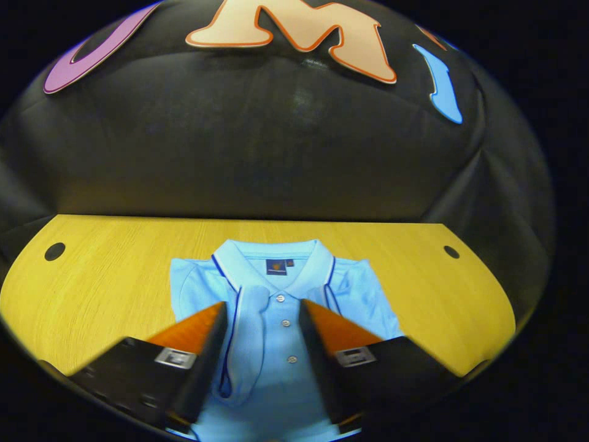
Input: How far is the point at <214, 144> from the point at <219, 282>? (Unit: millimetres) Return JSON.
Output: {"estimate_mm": 207}
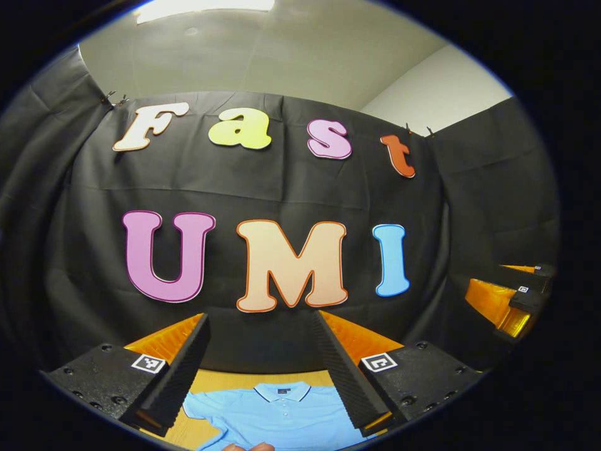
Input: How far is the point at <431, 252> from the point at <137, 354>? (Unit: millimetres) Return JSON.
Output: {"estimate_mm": 850}
